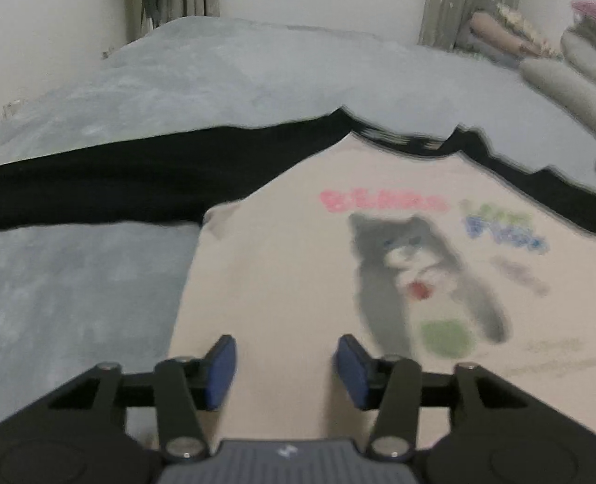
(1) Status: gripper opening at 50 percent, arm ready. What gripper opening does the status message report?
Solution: 50 percent
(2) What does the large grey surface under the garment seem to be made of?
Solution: Soft fabric
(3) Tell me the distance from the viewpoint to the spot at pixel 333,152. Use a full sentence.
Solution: The camera is separated from the spot at pixel 333,152 by 31.2 centimeters.
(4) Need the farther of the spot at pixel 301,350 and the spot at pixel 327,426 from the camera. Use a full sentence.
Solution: Of the two, the spot at pixel 301,350 and the spot at pixel 327,426, the farther is the spot at pixel 301,350.
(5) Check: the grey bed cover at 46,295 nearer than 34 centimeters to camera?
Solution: Yes
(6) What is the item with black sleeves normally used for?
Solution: It is worn on the upper body as clothing.
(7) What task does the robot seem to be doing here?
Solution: Probably handling or folding a shirt
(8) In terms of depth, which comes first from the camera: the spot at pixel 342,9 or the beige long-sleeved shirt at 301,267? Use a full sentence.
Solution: The nearer to the camera, of the spot at pixel 342,9 and the beige long-sleeved shirt at 301,267, is the beige long-sleeved shirt at 301,267.
